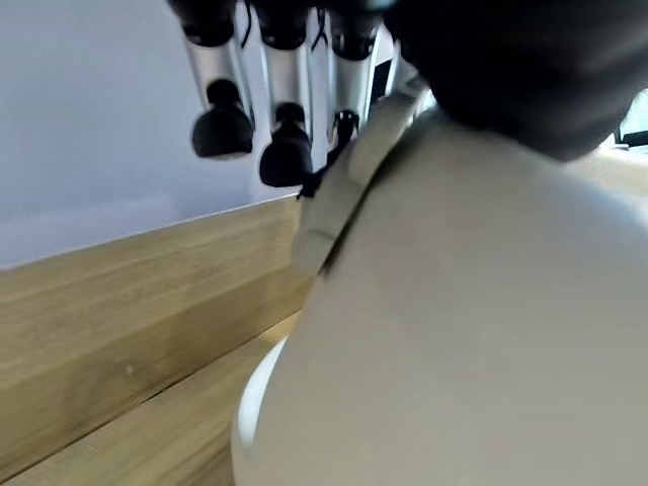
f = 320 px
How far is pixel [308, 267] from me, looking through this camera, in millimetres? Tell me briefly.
91 mm from the camera.
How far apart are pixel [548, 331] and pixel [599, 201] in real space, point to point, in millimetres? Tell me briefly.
About 28 mm apart.
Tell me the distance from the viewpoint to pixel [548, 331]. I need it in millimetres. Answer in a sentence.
The camera is 62 mm from pixel [548, 331].
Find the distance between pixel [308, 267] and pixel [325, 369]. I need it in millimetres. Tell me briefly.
Straight line: 29 mm.
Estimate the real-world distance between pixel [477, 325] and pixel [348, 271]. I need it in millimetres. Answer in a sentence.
They're about 34 mm apart.
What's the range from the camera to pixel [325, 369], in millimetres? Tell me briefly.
About 88 mm from the camera.
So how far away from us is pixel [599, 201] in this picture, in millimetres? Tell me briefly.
63 mm or so.
